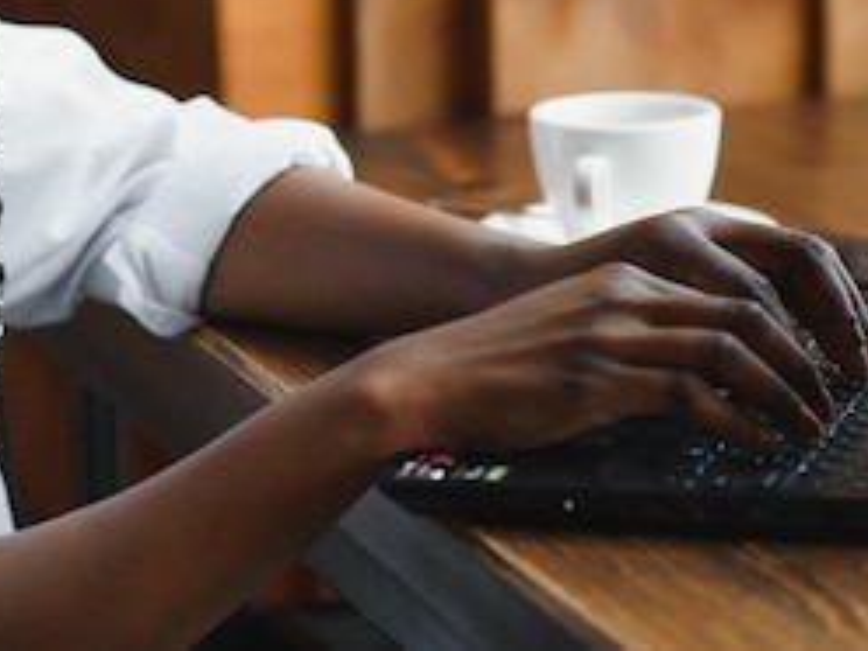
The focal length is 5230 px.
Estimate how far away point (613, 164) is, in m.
2.303
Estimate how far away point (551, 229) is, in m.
2.362
